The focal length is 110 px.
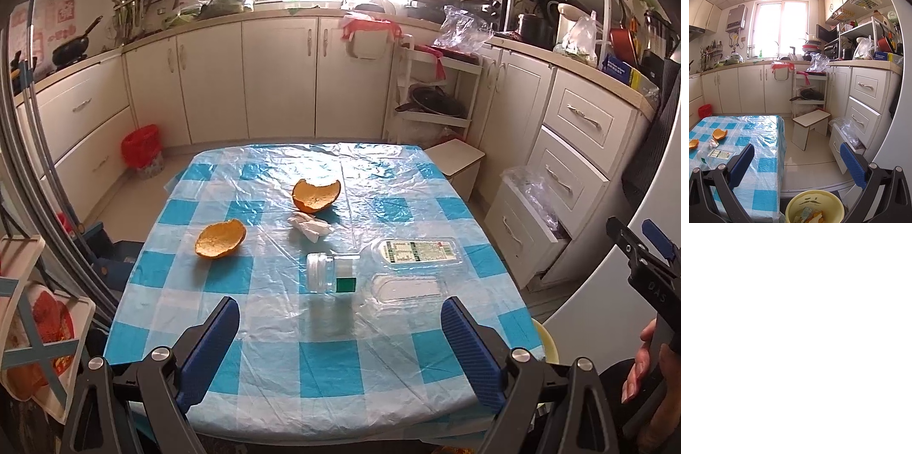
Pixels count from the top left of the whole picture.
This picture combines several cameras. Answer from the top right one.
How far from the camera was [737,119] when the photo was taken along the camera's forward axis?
0.497m

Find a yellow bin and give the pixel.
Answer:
(814, 206)

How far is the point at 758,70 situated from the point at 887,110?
1.357 metres

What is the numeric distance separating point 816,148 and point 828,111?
413 mm

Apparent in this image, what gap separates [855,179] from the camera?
2.61 inches

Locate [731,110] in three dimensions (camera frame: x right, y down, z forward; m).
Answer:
(-1.034, -0.020, 1.343)

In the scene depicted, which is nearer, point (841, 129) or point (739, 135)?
point (739, 135)

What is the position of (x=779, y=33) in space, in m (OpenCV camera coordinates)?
(-0.357, -1.412, 1.493)

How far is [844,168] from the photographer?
56.9 centimetres

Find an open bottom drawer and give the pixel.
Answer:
[847,142]

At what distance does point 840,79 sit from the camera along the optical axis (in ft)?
2.764

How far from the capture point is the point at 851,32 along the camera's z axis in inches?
31.12

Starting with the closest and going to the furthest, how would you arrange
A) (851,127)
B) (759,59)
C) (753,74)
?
1. (851,127)
2. (753,74)
3. (759,59)

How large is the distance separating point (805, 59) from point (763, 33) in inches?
39.06

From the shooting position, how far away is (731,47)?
1387mm

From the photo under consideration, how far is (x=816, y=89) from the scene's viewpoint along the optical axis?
1332 mm

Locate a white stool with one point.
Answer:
[811,127]

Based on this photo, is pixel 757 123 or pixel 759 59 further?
pixel 759 59

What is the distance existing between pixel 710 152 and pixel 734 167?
0.251 m

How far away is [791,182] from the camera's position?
0.604 metres
